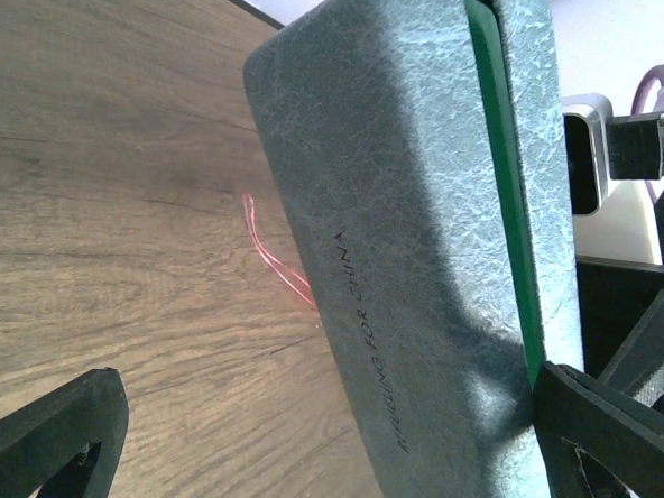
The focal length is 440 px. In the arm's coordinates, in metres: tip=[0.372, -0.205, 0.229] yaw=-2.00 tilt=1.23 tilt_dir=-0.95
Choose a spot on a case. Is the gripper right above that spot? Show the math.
Case: at (411, 251)
Going straight down, the gripper lands: left of the image
Gap right in the image ≈ -0.008 m (as if seen from straight overhead; perspective puts the point's pixel right of the landing spot)
Gap up in the image ≈ 0.023 m
Image right, in the arm's axes = (cos(yaw), sin(yaw)) = (cos(-2.00), sin(-2.00)) = (-0.416, -0.909)
Image up, in the arm's axes = (-sin(yaw), cos(yaw)) = (0.909, -0.416)
Move = gap right × image right + gap up × image up = -0.008 × (-0.416, -0.909) + 0.023 × (0.909, -0.416) = (0.024, -0.002) m
New position = tip + move = (0.372, -0.205) + (0.024, -0.002) = (0.396, -0.207) m
Length of the move = √(0.024² + (-0.002)²) = 0.024 m
Lined up (within 0.02 m)? 0.024 ≥ 0.02, so no
